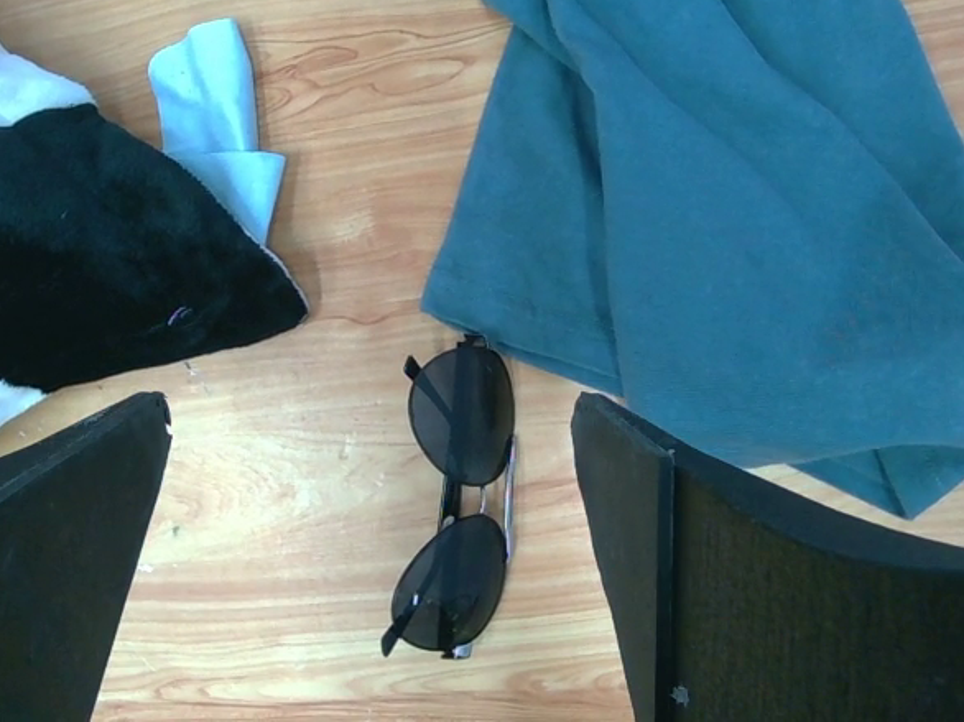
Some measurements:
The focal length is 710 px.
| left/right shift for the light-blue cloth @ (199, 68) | Left 3.5 in. |
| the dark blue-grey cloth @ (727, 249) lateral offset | Right 5.2 in. |
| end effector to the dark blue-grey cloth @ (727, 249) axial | 4.4 in. |
